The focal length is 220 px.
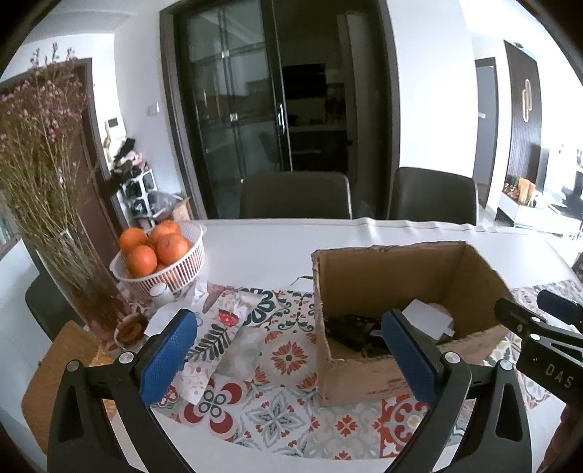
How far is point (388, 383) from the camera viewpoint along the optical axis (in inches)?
7.09

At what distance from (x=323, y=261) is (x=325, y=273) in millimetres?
19

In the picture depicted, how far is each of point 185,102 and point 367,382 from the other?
1.85 meters

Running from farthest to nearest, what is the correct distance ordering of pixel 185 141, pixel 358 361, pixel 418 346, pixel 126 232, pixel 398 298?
pixel 185 141, pixel 126 232, pixel 398 298, pixel 358 361, pixel 418 346

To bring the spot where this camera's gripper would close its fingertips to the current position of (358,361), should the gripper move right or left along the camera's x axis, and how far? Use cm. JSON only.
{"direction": "right", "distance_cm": 5.2}

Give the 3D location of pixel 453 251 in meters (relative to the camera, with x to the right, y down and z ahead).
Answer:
(0.231, 0.005, 0.254)

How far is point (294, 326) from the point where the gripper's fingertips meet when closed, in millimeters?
247

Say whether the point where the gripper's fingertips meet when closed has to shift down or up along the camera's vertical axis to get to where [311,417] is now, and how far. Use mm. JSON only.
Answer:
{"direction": "down", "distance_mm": 185}

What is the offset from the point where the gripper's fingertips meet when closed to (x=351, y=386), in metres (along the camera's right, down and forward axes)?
(0.059, 0.098, 0.048)

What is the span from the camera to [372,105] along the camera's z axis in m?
1.23

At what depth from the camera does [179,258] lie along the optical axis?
421 mm

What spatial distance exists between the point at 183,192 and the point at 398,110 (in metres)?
1.66

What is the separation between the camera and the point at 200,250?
1.623ft

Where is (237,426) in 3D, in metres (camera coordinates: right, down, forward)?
(-0.068, 0.236, 0.220)

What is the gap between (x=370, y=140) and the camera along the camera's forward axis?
1376 mm

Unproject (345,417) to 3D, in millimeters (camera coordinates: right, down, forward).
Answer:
(72, 219, 219)

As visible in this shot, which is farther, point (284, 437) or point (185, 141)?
point (185, 141)

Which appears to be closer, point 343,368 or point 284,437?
point 343,368

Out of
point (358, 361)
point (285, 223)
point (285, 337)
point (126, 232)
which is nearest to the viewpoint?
point (358, 361)

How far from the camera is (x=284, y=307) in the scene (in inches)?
15.54

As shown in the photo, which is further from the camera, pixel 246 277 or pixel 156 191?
pixel 156 191

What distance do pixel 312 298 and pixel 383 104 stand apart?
139.2 cm

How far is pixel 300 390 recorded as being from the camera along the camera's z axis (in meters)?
0.26

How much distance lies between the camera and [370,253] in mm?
263

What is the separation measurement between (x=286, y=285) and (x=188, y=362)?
0.24m

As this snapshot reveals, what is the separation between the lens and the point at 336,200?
26.15 inches

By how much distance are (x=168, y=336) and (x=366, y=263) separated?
24.2cm
